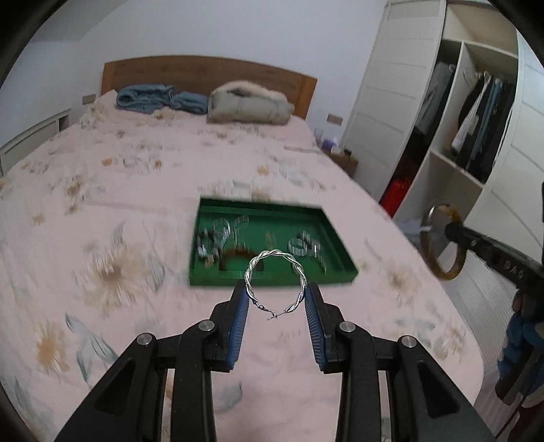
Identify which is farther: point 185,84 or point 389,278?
point 185,84

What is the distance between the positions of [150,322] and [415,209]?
172.9 cm

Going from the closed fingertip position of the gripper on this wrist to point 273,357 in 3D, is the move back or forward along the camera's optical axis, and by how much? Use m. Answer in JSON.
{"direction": "forward", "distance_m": 0.112}

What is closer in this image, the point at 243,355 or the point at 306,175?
the point at 243,355

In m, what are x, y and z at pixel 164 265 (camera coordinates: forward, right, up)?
(0.306, -0.184, -0.056)

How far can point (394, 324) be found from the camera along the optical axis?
32.0 cm

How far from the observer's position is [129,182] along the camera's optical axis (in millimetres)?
457

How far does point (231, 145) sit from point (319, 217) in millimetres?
566

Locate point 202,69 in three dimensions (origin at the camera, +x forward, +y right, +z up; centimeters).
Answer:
(116.8, -56.0, 123.3)

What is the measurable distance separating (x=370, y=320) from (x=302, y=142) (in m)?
1.11

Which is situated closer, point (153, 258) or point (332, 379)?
point (332, 379)

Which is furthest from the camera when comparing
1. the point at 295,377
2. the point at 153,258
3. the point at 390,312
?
the point at 390,312

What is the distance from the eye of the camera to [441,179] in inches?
48.29

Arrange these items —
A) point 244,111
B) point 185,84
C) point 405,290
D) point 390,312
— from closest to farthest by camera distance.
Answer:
1. point 390,312
2. point 405,290
3. point 244,111
4. point 185,84

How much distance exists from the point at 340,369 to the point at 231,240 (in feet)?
1.16

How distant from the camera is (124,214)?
1.198 feet

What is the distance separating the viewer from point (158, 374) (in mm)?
52

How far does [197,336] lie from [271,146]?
3.315ft

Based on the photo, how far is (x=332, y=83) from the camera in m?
1.47

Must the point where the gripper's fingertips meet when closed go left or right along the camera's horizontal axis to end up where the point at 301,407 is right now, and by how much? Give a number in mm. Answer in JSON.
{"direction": "right", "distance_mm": 32}

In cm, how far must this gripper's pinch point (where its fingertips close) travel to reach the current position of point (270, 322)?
18.2

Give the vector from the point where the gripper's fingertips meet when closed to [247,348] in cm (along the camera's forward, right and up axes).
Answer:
(11.4, -3.8, -12.0)

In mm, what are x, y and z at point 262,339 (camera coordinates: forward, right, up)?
(260, -18, -148)

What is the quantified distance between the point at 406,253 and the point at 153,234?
2.091 feet

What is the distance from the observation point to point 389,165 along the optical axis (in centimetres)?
134.8

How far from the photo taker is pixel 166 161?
597 millimetres

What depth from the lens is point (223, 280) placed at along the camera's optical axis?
300 mm
